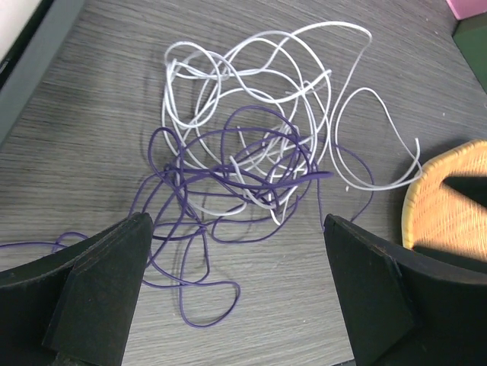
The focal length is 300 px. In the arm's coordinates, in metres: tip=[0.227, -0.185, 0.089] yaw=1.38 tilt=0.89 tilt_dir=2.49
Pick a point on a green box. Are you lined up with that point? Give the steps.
Green box: pixel (470, 33)
Going straight down, the gripper lands at: (189, 200)
Error right in the image ≈ 0.314 m
Error up in the image ≈ 0.162 m
Image right, in the arm's axes = (cos(yaw), sin(yaw)) = (cos(1.38), sin(1.38)) = (0.190, 0.982)
Image up, in the arm's axes = (-sin(yaw), cos(yaw)) = (-0.982, 0.190)
Move = error right · image right + error up · image up = 0.314 · (0.190, 0.982) + 0.162 · (-0.982, 0.190) = (-0.099, 0.339) m
Goal = tip + move = (0.227, -0.185) + (-0.099, 0.339) = (0.128, 0.154) m
Distance to move = √((-0.099)² + 0.339²) = 0.353 m
Lined up (within 0.02 m)? 0.353 ≥ 0.02, so no
